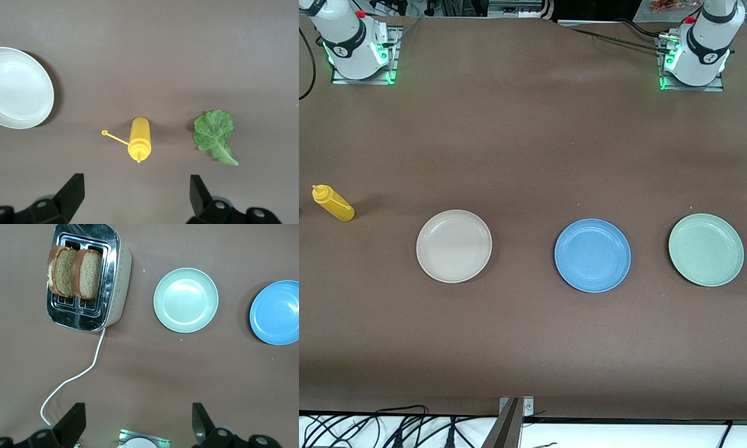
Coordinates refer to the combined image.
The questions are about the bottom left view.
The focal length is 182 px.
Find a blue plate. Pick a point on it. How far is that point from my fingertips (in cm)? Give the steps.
Where the fingertips would meet: pixel (139, 406), depth ≈ 16.4 cm
Blue plate: pixel (277, 313), depth ≈ 56.2 cm
Ahead = object depth - fingertip depth = 56.2 - 16.4 = 39.8 cm
Right of the fingertips ≈ 40.6 cm
Down from the fingertips ≈ -13.9 cm
Straight-line distance = sqrt(ahead^2 + right^2 + down^2) = sqrt(39.8^2 + 40.6^2 + (-13.9)^2) = 58.5 cm
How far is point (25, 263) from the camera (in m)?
0.585
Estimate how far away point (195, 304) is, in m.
0.573
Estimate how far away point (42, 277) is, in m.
0.591
